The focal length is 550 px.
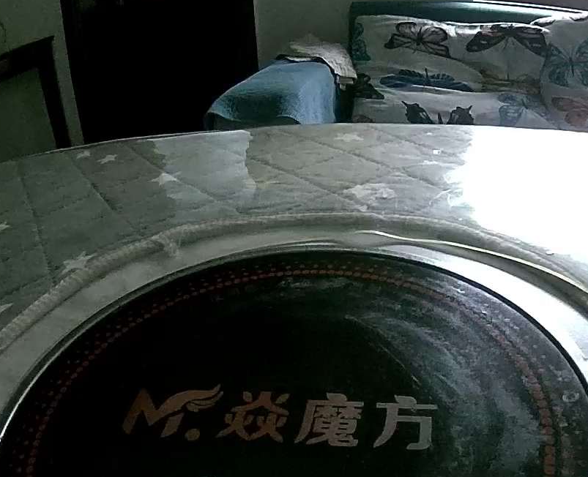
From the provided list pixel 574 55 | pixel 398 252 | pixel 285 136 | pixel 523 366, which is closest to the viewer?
pixel 523 366

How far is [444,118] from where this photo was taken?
1475 millimetres

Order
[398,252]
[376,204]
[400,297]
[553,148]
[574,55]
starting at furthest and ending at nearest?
[574,55] > [553,148] > [376,204] > [398,252] > [400,297]

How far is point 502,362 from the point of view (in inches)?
7.45

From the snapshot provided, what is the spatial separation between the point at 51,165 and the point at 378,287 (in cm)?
39.8

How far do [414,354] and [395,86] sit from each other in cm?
148.8

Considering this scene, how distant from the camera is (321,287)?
247mm

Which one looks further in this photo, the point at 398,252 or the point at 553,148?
the point at 553,148

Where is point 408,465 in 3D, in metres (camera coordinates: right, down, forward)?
(0.034, 0.069, 0.154)

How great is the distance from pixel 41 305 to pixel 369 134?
287mm

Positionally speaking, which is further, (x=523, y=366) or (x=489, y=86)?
(x=489, y=86)

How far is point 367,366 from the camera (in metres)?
0.196

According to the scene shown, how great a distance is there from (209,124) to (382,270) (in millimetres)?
1051

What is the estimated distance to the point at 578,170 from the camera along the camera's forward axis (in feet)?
1.139

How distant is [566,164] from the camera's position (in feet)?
1.169

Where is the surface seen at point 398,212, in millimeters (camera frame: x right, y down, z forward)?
(58, -15, 304)

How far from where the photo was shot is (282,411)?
182 millimetres

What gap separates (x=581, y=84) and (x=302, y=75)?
0.847 metres

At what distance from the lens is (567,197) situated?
1.008 feet

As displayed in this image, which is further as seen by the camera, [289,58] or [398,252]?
[289,58]

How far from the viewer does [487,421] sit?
164 mm

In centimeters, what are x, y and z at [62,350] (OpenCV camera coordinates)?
(-10.8, 4.5, 23.2)

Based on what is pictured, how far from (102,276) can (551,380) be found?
227mm
